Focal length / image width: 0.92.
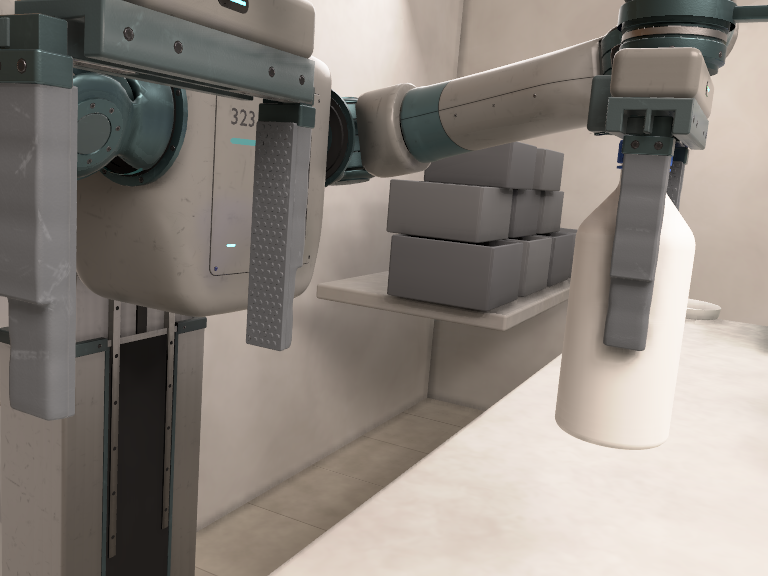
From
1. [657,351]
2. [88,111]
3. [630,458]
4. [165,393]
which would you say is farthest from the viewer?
[630,458]

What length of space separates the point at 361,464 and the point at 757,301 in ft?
5.880

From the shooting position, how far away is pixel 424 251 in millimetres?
2031

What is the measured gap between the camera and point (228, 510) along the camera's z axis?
2.357m

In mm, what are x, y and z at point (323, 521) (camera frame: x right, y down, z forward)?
(-201, 777, 2356)

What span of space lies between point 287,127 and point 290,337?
4.37 inches

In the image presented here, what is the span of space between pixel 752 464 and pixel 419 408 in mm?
2592

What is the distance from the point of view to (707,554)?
76.2 cm

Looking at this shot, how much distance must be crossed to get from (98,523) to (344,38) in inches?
81.58

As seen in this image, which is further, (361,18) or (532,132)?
(361,18)

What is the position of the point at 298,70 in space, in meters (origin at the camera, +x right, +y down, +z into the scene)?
(-0.041, -0.104, 0.338)

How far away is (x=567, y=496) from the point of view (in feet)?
2.878

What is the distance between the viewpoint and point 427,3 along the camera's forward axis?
3.106 m

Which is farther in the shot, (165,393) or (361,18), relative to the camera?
(361,18)

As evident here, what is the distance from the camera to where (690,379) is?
1488 mm

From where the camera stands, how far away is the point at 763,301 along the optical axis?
2.974m

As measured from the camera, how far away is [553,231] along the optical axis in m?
2.750

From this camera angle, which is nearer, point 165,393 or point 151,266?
point 151,266

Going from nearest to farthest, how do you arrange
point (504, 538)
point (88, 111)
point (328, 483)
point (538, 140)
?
1. point (88, 111)
2. point (504, 538)
3. point (328, 483)
4. point (538, 140)

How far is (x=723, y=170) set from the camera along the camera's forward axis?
2992 millimetres

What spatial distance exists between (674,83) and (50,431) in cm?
75.9

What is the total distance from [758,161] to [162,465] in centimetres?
280.0

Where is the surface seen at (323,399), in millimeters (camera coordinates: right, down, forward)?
(-239, 441, 2804)
